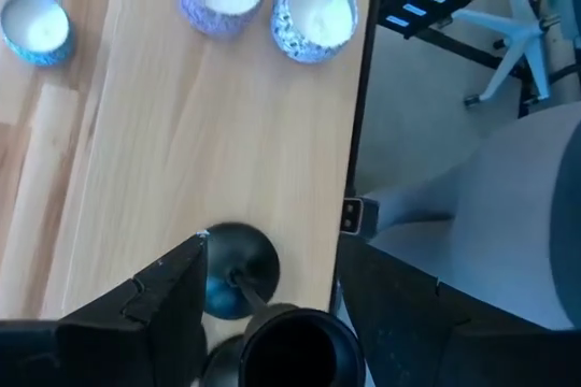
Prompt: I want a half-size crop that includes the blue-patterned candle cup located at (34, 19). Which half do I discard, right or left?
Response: right

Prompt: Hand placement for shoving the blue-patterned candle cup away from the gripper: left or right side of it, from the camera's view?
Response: right

